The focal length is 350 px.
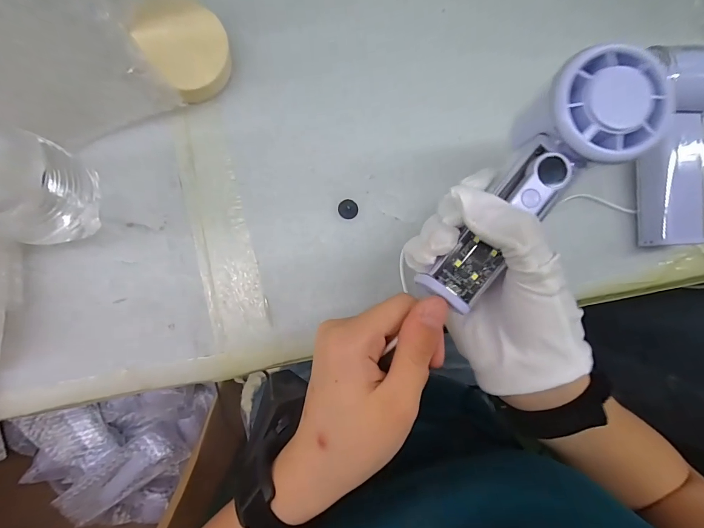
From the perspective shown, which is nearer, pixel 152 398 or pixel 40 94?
pixel 40 94

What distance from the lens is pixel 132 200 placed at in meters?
0.257

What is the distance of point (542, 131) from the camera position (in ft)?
0.603

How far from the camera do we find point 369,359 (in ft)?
0.568

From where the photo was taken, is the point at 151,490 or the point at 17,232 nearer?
the point at 17,232

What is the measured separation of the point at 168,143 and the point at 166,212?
52 mm

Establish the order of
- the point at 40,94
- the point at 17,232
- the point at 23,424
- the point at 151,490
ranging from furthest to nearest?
the point at 151,490, the point at 23,424, the point at 17,232, the point at 40,94

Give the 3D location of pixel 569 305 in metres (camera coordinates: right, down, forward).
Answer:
(0.109, 0.021, 0.176)

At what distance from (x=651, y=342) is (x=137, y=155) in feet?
1.823

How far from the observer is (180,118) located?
26.3 cm

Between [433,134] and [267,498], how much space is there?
0.903 feet

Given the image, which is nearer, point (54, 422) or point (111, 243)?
point (111, 243)

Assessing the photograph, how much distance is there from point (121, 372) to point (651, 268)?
1.376 feet

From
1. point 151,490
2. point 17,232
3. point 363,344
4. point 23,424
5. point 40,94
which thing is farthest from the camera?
point 151,490

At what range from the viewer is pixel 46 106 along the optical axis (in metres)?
0.214

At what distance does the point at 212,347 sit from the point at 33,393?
12.3 centimetres

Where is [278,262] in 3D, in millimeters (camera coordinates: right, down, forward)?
(-55, -1, 264)

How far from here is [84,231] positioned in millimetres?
247

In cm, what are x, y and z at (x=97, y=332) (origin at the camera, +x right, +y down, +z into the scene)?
(-17.8, 4.8, 24.6)

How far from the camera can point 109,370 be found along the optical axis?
0.800 feet

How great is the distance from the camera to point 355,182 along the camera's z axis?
27.5 cm

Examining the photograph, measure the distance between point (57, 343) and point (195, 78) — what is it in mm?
207

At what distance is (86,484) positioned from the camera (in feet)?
1.993
